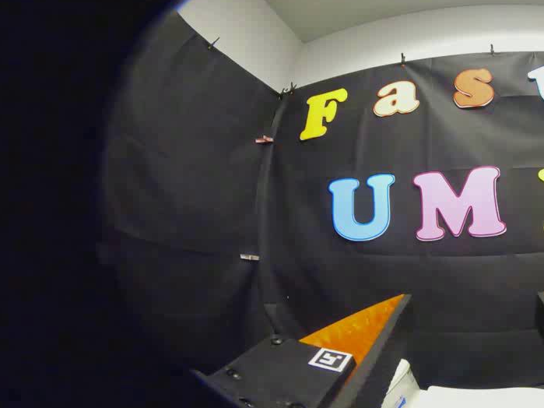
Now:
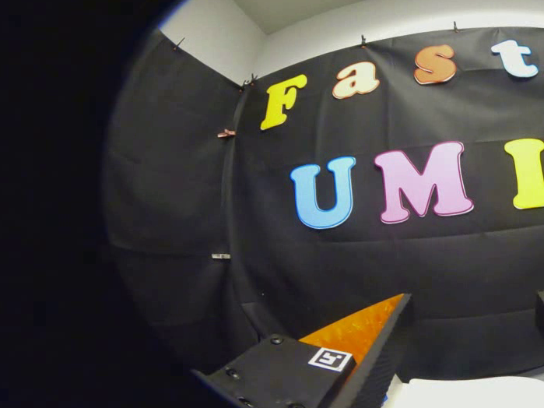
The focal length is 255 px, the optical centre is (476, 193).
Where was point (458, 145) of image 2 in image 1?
[495, 171]
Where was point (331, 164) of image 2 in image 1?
[370, 180]
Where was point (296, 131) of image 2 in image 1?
[336, 144]
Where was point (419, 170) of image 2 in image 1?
[457, 192]
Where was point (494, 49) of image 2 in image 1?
[530, 75]
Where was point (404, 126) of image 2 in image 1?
[443, 148]
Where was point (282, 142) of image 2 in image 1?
[321, 154]
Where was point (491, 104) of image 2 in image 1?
[527, 131]
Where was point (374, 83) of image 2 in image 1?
[414, 104]
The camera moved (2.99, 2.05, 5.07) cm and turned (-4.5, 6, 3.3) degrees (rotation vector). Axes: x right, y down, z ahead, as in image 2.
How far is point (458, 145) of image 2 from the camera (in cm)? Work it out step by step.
In image 1: (495, 171)
Lens distortion: too large to triangulate
Depth ≈ 98.0 cm
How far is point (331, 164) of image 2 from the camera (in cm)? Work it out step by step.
In image 1: (370, 180)
Lens distortion: too large to triangulate
Depth ≈ 92.3 cm
